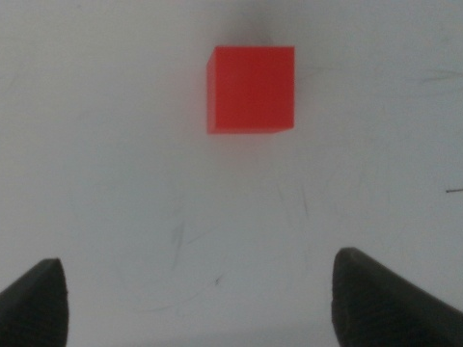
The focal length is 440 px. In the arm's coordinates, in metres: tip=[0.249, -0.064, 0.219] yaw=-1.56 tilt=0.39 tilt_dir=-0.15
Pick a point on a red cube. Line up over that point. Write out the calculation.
Red cube: pixel (251, 71)
Spot straight below the gripper: (182, 217)
Error right in the picture: about 0.042 m
Error up in the picture: about 0.088 m
Picture right, in the arm's axes = (cos(yaw), sin(yaw)) = (cos(-1.56), sin(-1.56)) = (0.011, -1.000)
Picture up, in the arm's axes = (-sin(yaw), cos(yaw)) = (1.000, 0.011)
Move = error right * picture right + error up * picture up = 0.042 * (0.011, -1.000) + 0.088 * (1.000, 0.011) = (0.088, -0.041) m
Goal = tip + move = (0.249, -0.064) + (0.088, -0.041) = (0.337, -0.105) m
Length of the move = sqrt(0.088^2 + (-0.041)^2) = 0.097 m
Lined up before the move (within 0.02 m)? 0.097 >= 0.02, so no
